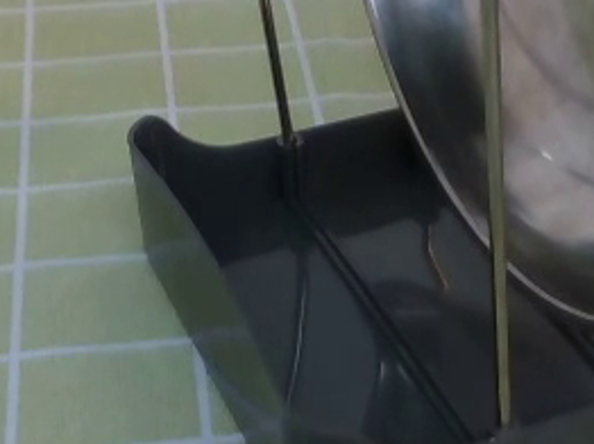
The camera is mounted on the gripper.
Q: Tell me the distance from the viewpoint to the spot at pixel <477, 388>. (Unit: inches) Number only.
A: 14.8
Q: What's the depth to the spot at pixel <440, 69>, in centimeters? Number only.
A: 40.6
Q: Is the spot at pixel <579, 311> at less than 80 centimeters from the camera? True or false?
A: true
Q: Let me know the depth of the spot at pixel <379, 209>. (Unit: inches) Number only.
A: 17.7
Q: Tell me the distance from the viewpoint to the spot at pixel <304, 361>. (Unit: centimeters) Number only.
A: 38.8
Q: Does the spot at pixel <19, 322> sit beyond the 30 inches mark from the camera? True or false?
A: false
